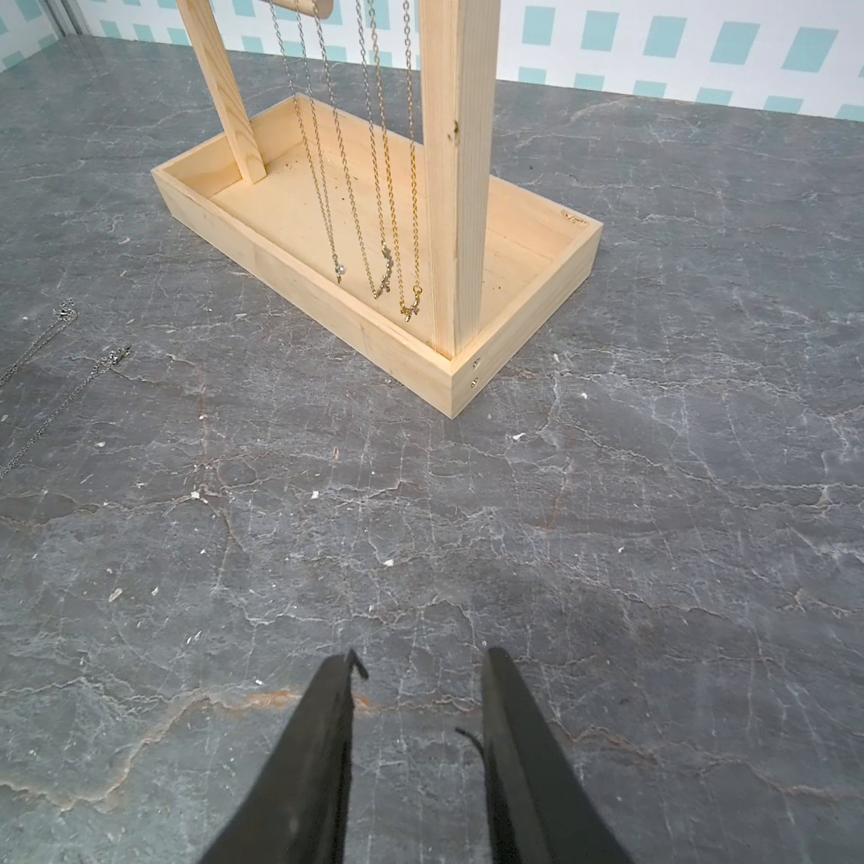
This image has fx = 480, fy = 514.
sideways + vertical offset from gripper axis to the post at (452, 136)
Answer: 1.2 cm right, 9.5 cm up
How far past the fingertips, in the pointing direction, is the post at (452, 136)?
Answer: 13.8 cm
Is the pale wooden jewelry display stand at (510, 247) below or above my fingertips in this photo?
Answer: Above
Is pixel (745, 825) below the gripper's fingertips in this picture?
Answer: Yes
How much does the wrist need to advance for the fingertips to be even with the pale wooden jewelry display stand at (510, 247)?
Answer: 31.1 cm
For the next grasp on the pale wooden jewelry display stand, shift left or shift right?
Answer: Right
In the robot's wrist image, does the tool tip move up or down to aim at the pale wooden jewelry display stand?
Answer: Up
